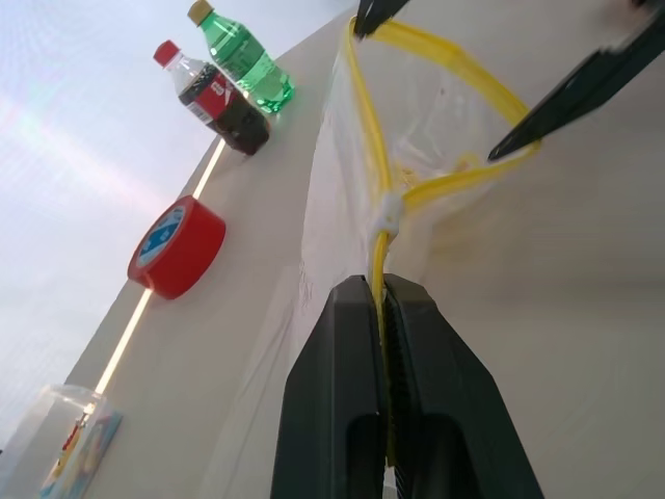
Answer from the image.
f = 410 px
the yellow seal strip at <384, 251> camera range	9.1 centimetres
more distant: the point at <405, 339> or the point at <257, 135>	The point at <257, 135>
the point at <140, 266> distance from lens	42.8 centimetres
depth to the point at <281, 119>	53.8 centimetres
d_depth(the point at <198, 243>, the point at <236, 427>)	18.1 centimetres
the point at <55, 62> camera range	66.1 centimetres
